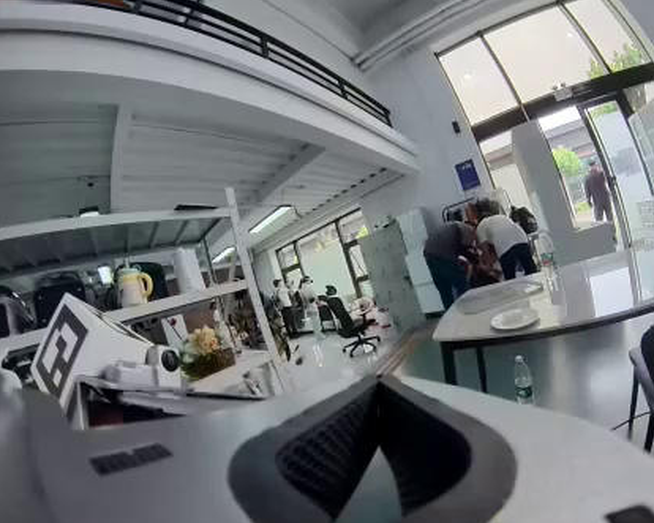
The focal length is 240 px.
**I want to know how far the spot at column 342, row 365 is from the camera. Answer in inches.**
129.9 in

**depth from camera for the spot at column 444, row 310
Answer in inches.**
127.1 in

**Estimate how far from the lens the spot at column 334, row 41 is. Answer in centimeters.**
316.4 cm

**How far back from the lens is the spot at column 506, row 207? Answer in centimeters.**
261.8 cm

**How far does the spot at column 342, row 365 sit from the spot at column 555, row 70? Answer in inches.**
225.0 in

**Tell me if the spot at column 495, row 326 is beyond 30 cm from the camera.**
yes

